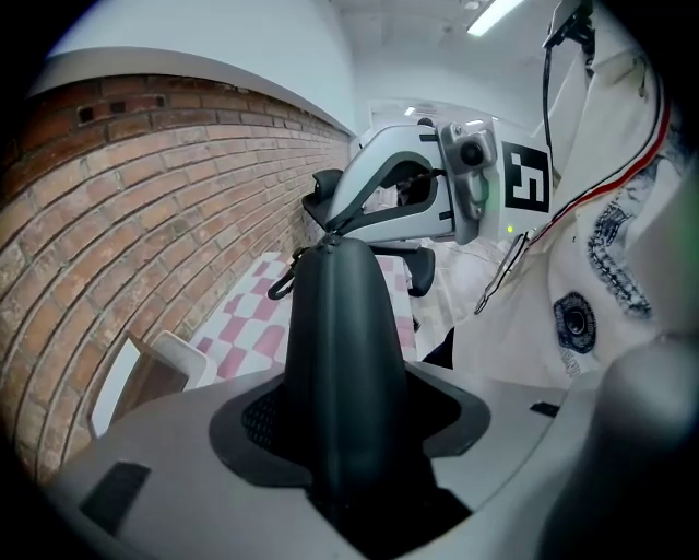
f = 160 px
Operator: How far away does the case at (344, 327) sit from the point where this was shot in millimetres?
Robot: about 80 millimeters
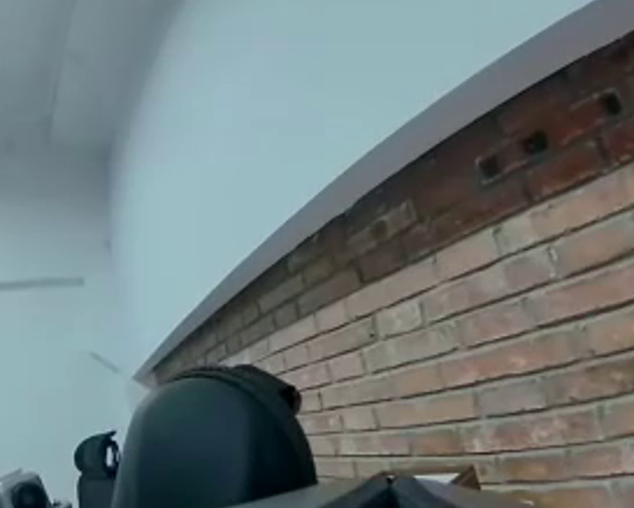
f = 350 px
Operator: How far away does pixel (235, 337) sit from the point where this was shot in millimetres?
Robot: about 1166 millimeters
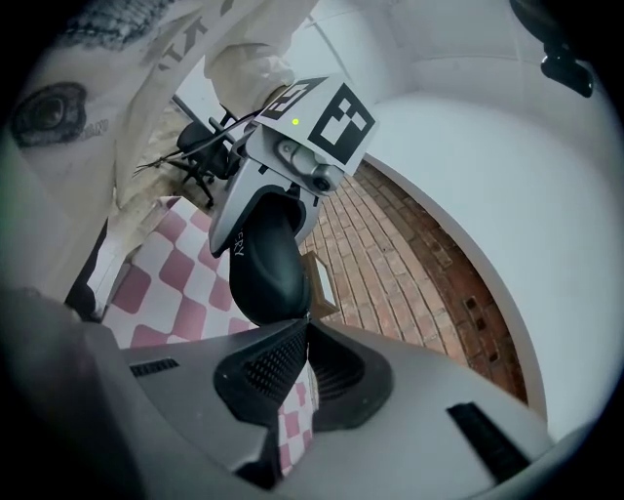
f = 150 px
Operator: How far away does the case at (266, 270) sit from the point where this was shot in millimetres?
Robot: about 110 millimeters
